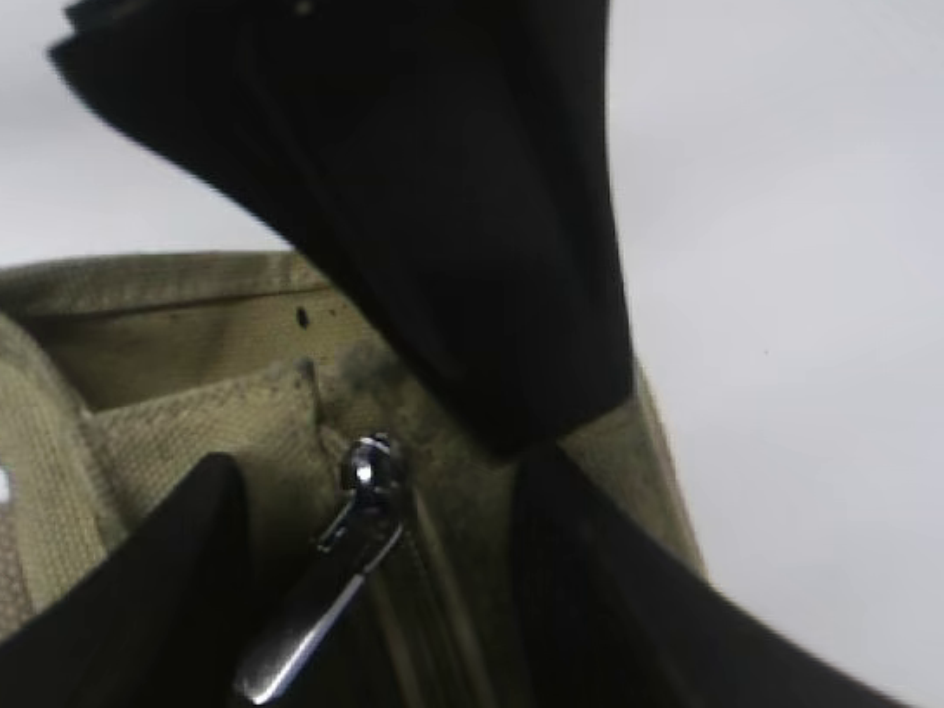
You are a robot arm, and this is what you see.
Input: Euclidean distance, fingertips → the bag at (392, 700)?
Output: 2.8 centimetres.
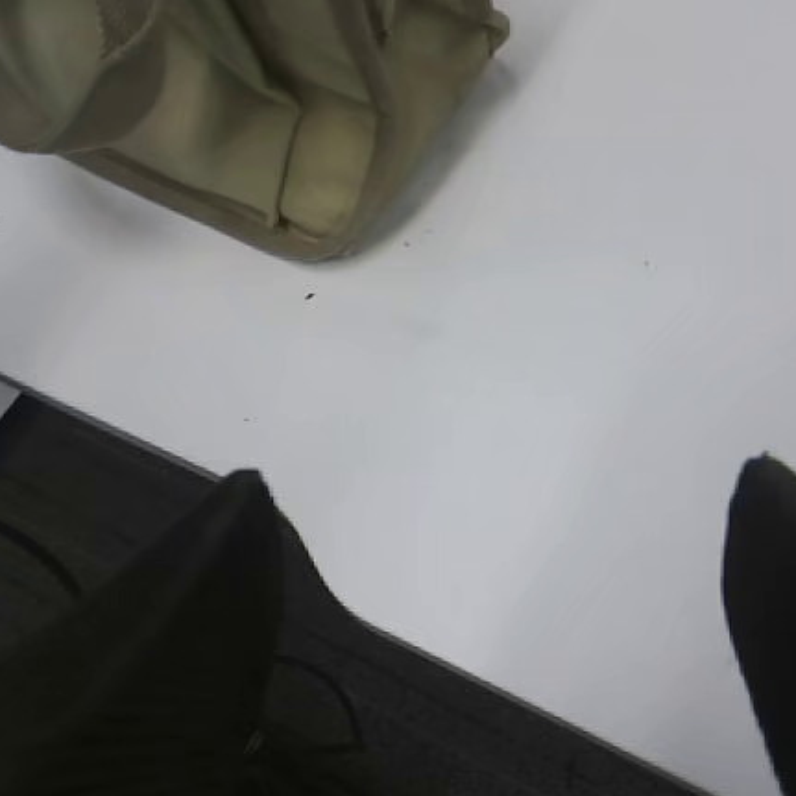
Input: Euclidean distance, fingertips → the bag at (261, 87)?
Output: 26.4 centimetres.
